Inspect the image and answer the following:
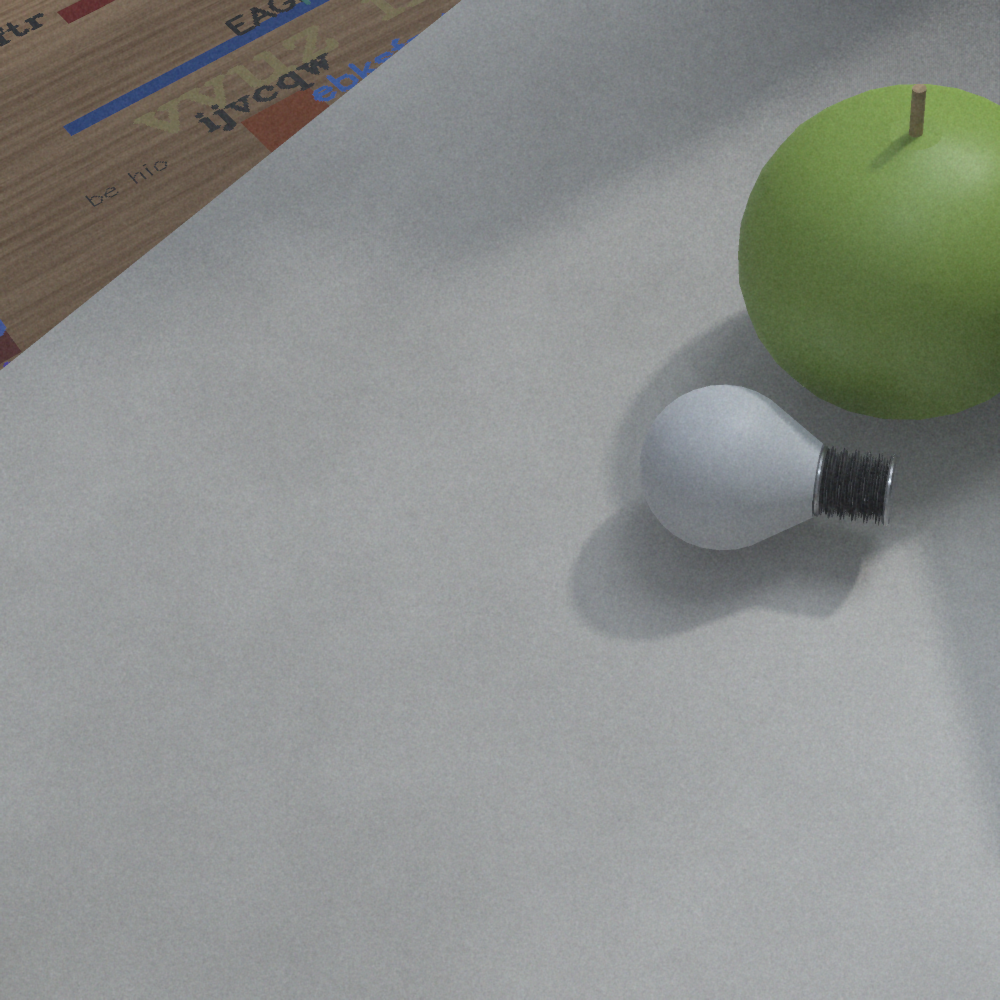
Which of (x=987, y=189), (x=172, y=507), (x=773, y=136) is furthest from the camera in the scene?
(x=773, y=136)

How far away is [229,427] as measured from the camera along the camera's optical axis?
1.193 feet

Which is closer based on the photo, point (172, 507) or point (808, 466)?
point (808, 466)

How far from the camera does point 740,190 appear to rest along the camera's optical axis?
0.39m

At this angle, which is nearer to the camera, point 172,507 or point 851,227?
point 851,227

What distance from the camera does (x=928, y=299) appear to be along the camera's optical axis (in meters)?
0.30

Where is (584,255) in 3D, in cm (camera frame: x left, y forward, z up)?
(-2.0, 38.1, 5.6)

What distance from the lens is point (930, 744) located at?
29.3 centimetres

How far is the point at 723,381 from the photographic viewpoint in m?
0.35

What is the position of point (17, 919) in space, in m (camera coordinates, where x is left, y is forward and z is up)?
(0.087, 0.297, -0.075)

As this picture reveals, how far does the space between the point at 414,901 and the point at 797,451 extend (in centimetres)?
10.7

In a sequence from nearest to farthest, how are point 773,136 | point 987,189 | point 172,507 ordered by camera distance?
point 987,189 < point 172,507 < point 773,136

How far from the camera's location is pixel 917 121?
298 millimetres

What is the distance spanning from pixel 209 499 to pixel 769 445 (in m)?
0.12

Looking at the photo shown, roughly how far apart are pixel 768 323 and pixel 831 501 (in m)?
0.04

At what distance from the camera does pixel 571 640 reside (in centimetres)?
31.7

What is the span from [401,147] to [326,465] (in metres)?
0.10

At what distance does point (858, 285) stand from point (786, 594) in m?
0.06

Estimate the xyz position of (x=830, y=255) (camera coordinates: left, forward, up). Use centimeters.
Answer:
(-6.0, 30.0, 4.4)

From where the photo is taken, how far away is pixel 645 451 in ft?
1.03

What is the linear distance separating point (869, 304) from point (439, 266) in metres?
0.12

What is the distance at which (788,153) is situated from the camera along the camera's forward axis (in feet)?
1.03

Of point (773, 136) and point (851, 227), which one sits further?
point (773, 136)
